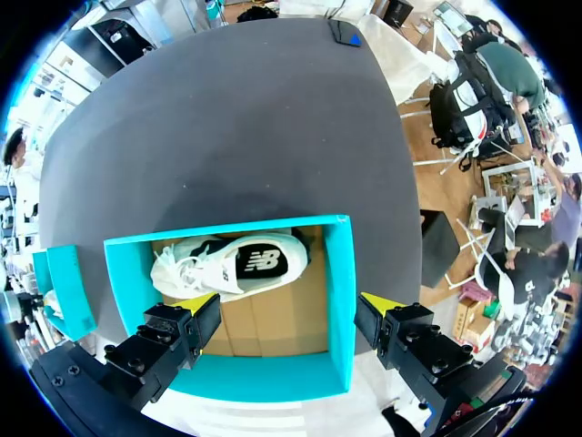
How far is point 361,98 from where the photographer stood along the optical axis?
14.00 inches

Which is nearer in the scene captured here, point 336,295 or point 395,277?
point 336,295

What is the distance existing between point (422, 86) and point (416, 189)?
1.698m

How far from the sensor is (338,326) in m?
0.276

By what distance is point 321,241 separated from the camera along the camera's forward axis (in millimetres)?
352

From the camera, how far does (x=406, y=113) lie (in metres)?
1.140

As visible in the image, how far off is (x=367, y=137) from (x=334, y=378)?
483 millimetres

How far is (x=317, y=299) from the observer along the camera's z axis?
35.2cm

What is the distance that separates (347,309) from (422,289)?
1.419m

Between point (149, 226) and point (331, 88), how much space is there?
0.508m

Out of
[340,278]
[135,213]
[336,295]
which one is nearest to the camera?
[340,278]

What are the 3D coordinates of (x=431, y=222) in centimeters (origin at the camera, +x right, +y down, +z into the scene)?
(65.8, -0.2, 71.6)

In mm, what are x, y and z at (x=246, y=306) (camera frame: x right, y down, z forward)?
(-83, 163, 345)

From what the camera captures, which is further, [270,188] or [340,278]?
[270,188]

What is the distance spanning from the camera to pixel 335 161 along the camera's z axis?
0.354 metres

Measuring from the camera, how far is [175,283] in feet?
0.847

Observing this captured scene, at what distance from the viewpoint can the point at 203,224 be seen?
34.5cm

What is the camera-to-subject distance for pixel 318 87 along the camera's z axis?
35.2 cm

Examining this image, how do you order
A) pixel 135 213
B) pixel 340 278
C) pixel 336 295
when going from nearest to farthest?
pixel 340 278, pixel 336 295, pixel 135 213

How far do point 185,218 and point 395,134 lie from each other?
491mm

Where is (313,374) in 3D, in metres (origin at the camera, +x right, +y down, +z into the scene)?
(0.045, 0.289, 0.282)

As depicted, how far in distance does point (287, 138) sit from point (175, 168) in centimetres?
24.2
